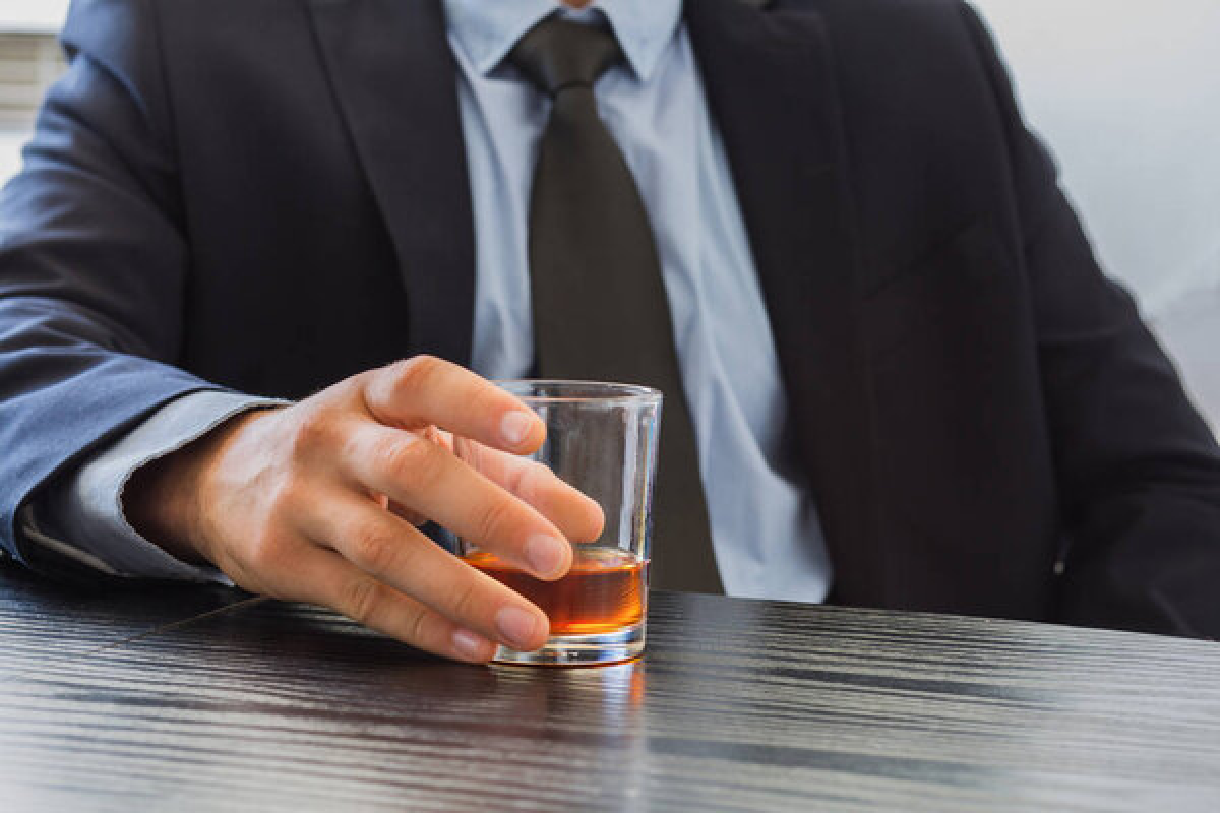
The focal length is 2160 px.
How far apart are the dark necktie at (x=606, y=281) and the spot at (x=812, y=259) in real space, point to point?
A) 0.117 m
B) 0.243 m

A

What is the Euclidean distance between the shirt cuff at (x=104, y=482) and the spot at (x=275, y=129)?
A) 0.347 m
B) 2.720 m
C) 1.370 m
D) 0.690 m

A

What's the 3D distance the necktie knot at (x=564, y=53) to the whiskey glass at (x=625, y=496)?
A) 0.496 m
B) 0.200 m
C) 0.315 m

A

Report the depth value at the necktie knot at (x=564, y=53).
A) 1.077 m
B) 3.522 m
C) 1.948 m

A

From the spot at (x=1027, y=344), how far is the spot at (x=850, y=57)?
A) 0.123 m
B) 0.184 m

B

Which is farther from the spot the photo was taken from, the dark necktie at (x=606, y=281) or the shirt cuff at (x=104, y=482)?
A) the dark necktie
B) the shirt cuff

A

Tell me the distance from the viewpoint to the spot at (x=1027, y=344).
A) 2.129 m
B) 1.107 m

B

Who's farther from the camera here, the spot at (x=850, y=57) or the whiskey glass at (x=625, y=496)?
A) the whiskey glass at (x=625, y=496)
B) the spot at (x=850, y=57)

B

